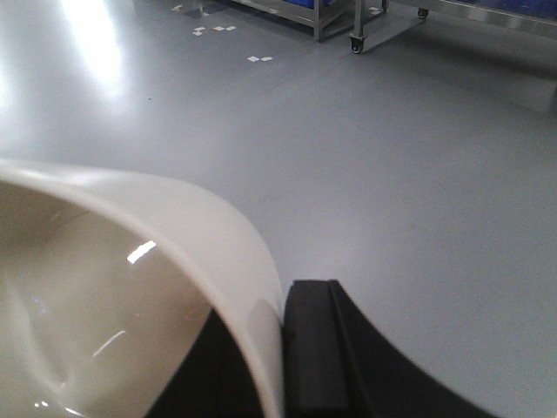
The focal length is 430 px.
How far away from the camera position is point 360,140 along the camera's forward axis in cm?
180.8

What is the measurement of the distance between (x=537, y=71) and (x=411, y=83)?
0.630 m

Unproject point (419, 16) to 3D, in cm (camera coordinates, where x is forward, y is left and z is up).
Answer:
(275.5, -89.8, 113.4)

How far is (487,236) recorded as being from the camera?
4.542 feet

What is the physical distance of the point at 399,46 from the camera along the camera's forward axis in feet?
8.102

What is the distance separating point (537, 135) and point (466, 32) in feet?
3.458

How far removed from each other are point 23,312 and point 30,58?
2924mm

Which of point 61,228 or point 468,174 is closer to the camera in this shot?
point 61,228

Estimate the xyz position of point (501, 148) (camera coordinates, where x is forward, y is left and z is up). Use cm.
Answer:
(171.8, -88.8, 18.2)

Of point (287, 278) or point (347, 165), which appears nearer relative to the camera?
point (287, 278)

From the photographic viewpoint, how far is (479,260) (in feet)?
4.310

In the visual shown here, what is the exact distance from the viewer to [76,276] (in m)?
0.174

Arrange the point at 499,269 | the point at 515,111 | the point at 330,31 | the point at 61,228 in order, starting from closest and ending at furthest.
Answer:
the point at 61,228 → the point at 499,269 → the point at 515,111 → the point at 330,31

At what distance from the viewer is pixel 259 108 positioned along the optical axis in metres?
2.046

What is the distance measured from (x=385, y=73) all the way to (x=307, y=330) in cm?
230.8

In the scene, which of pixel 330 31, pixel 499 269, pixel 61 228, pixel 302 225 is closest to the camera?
pixel 61 228

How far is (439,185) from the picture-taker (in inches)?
61.93

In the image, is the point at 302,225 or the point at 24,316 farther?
the point at 302,225

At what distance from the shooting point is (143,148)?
72.88 inches

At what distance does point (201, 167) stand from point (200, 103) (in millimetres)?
515

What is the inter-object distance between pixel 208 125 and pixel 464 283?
1244mm

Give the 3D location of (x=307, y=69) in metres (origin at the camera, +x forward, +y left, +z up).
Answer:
(2.316, -0.161, 0.673)

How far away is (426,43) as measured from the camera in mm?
2469
